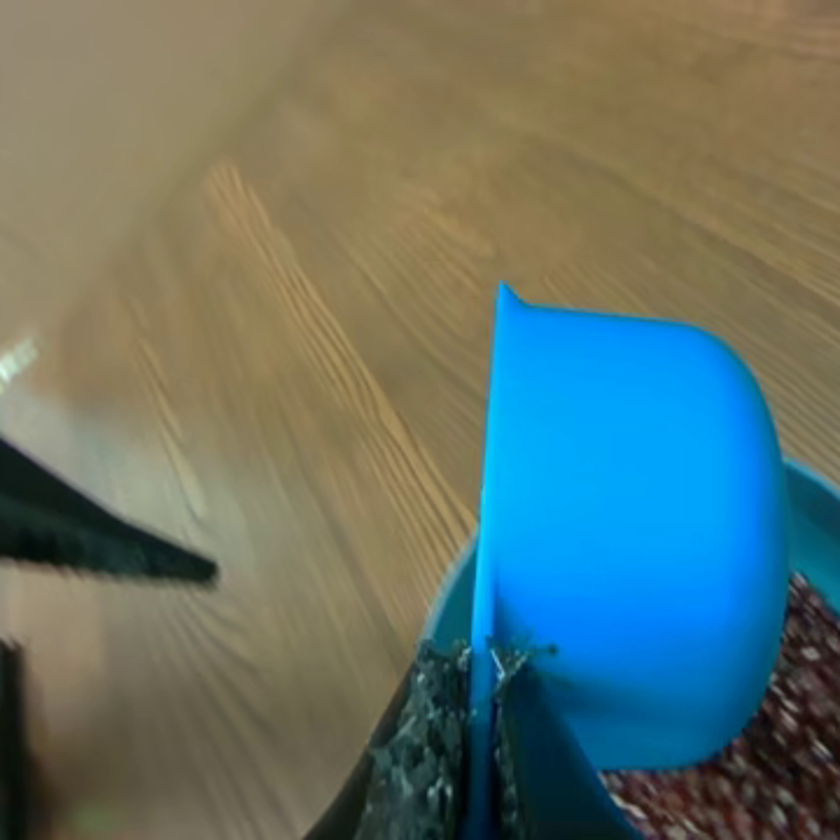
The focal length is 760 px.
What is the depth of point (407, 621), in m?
0.415
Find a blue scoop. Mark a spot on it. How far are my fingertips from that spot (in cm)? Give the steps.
Where the fingertips would meet: pixel (491, 693), depth: about 9.5 cm
Blue scoop: pixel (631, 572), depth: about 9.3 cm
Ahead = object depth - fingertip depth = 9.3 - 9.5 = -0.2 cm
Right of the fingertips: about 1.7 cm
Down from the fingertips: about -1.5 cm
Distance = sqrt(ahead^2 + right^2 + down^2) = sqrt((-0.2)^2 + 1.7^2 + (-1.5)^2) = 2.3 cm
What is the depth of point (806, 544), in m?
0.265
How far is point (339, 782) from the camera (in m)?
0.390
